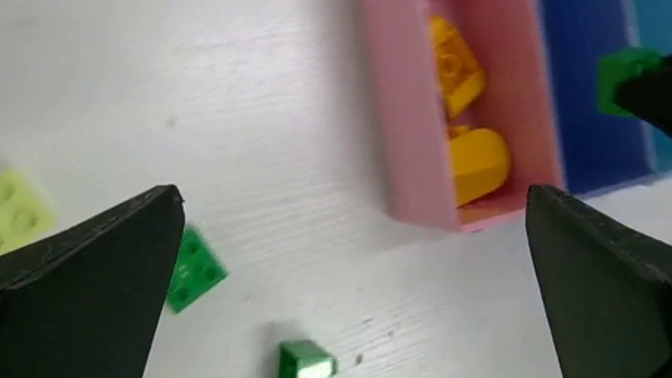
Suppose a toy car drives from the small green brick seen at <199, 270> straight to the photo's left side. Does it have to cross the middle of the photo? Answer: no
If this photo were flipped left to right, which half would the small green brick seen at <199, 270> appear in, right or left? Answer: right
